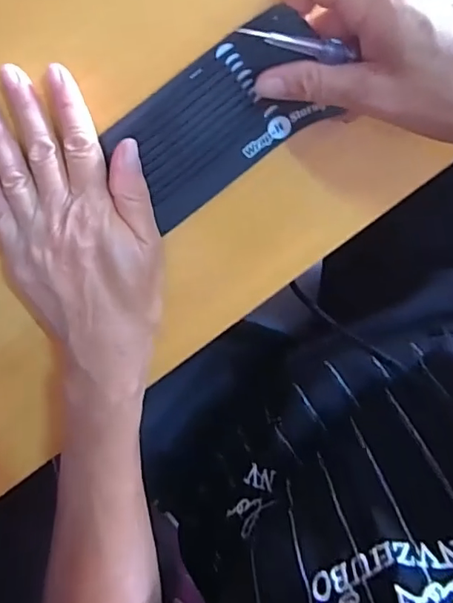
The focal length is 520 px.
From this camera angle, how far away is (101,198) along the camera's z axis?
27.2cm

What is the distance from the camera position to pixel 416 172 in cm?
30.3

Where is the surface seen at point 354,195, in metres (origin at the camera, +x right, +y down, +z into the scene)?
(0.072, -0.064, 0.305)

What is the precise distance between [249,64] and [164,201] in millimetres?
90

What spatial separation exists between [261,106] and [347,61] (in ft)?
0.17

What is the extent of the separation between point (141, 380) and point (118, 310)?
1.62 inches

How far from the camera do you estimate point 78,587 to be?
0.32m

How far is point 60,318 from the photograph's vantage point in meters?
0.29

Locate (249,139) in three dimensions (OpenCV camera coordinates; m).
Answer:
(0.013, -0.092, 0.282)

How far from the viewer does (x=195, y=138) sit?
0.28 m

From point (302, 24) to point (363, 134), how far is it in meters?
0.08

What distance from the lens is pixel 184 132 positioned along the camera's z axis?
0.28 metres

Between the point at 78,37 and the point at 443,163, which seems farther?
the point at 443,163

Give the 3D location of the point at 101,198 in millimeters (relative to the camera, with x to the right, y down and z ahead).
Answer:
(-68, -57, 272)

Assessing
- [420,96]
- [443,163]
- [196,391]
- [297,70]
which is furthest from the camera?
[196,391]

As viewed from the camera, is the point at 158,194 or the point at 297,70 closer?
the point at 297,70

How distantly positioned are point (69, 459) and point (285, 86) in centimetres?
23.6

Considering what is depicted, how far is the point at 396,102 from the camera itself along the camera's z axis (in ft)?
0.74

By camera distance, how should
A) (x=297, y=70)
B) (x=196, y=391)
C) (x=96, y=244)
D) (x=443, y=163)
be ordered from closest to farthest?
(x=297, y=70)
(x=96, y=244)
(x=443, y=163)
(x=196, y=391)

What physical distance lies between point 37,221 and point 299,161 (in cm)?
15.1

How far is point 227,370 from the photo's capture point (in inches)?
19.26

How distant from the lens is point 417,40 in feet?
0.69

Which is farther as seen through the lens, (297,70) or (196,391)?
(196,391)
